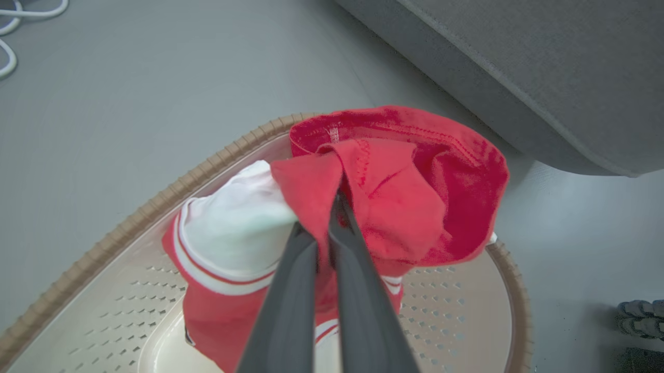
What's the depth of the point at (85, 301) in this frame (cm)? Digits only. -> 14.7
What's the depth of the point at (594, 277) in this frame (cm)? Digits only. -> 38.5
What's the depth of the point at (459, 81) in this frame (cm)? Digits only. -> 32.2
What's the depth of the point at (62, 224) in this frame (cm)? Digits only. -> 27.1
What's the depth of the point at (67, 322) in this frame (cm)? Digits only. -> 14.1
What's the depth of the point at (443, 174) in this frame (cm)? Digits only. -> 14.8
